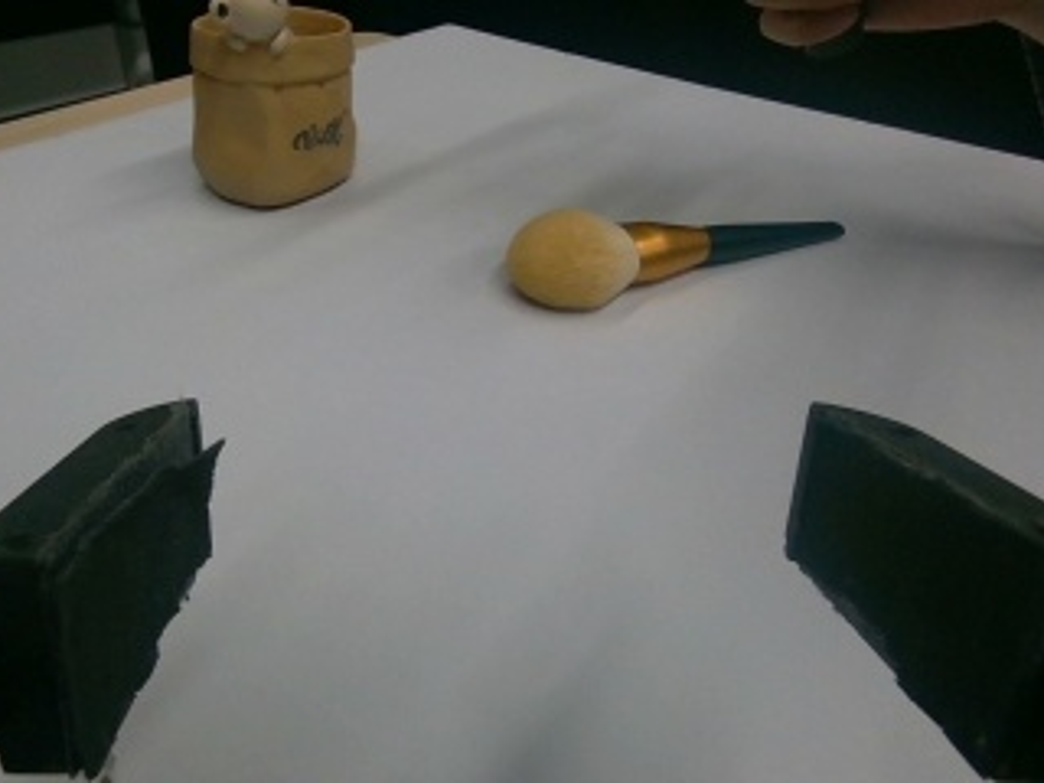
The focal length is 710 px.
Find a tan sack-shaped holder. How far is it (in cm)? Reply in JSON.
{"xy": [275, 122], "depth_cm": 32.8}
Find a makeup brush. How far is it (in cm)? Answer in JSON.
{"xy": [579, 256], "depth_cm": 28.6}
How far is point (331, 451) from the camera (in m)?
0.231
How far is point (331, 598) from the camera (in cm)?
18.9
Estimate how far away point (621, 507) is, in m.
0.221
